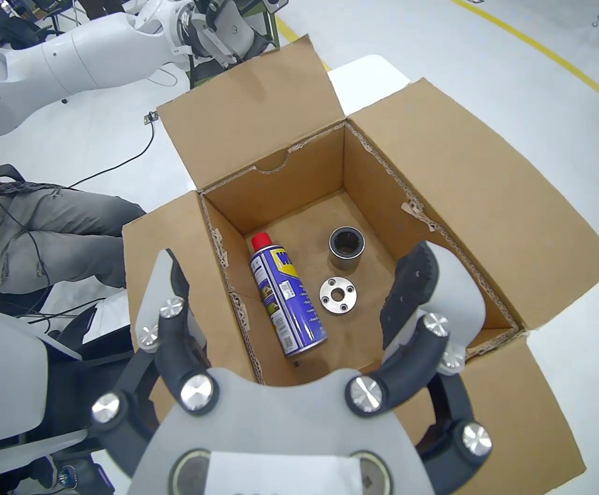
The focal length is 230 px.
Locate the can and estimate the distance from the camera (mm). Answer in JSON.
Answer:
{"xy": [287, 300], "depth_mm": 315}

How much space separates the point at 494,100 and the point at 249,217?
1800 millimetres

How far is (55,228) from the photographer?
0.629m

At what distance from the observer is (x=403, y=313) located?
81mm

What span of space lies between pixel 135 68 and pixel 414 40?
218.4 cm

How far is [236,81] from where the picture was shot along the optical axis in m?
0.312

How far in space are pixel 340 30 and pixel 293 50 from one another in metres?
2.184

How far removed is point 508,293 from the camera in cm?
18.5

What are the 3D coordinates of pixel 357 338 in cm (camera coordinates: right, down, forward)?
(9.5, 15.0, 33.7)

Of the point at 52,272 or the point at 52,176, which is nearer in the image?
the point at 52,272

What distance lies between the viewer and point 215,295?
0.239 m

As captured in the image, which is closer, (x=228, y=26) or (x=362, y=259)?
(x=228, y=26)

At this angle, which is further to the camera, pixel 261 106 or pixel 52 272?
pixel 52 272

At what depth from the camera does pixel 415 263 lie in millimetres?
87

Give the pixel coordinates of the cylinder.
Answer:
[346, 248]

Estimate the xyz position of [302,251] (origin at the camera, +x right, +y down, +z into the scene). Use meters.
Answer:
(0.012, 0.020, 0.408)

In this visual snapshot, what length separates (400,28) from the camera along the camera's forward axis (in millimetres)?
1705

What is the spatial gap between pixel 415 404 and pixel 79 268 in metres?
0.890

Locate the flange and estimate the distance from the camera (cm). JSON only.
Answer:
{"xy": [339, 296], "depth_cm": 36.3}

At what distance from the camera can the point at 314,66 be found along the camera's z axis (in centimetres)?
30.7
